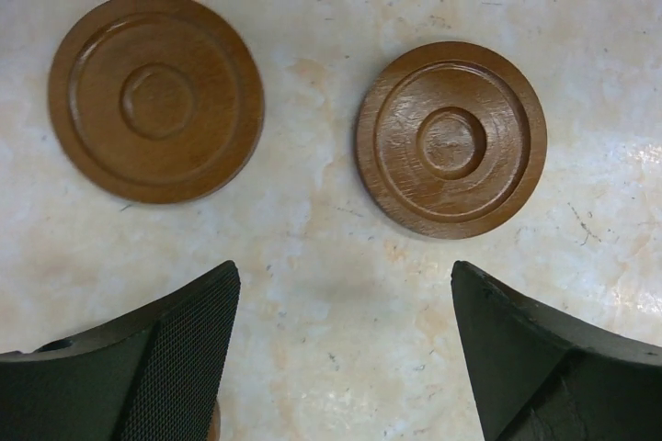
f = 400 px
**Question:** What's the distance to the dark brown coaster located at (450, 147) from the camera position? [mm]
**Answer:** Maybe 227 millimetres.

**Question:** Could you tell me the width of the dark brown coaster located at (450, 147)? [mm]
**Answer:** Roughly 111 millimetres.

